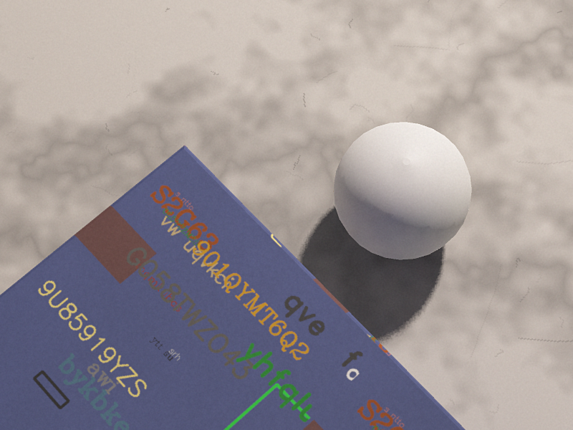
> How far does the ball near (402,190) sit from the surface at (25,122)? Report lengths in millimeters. Answer in JSON.
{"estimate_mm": 137}
> Given the surface at (278,269) and the ball near (402,190), return the one farther from the camera. Answer in JSON.
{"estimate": "ball near (402,190)"}
> Say whether the surface at (140,90) is located less than 300 millimeters from the camera that shot this. Answer in JSON.
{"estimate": false}
> Would the surface at (556,71) be more than 330 millimeters from the camera in this shot? Answer in JSON.
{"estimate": true}
> What's the depth to the surface at (103,39)? Report lengths in millimeters. Answer in JSON.
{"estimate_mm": 494}
> I'd like the distance from the camera to the surface at (25,122). Report lengths in millimeters. Answer in JSON.
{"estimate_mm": 482}
